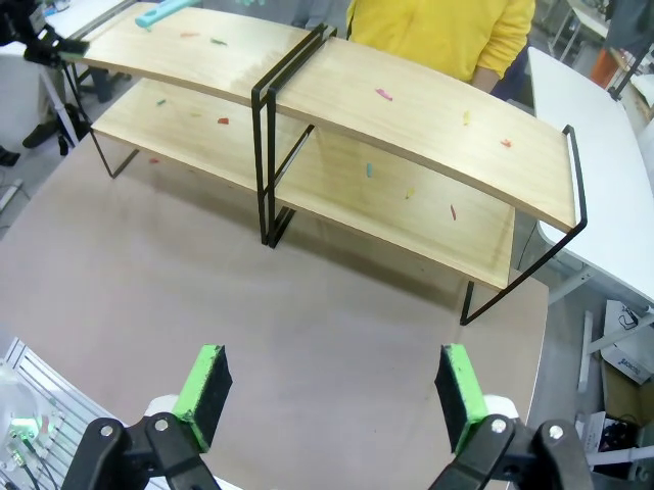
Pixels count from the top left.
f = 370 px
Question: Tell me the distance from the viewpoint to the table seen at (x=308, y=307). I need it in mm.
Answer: 651 millimetres

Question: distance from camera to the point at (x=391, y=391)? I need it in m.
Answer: 0.595 metres

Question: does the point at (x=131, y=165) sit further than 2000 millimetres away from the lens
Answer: no

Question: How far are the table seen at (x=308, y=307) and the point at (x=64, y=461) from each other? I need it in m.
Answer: 0.642 metres

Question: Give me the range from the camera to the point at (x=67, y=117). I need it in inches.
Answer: 58.3 inches

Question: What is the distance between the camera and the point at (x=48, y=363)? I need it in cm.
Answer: 52.5 centimetres

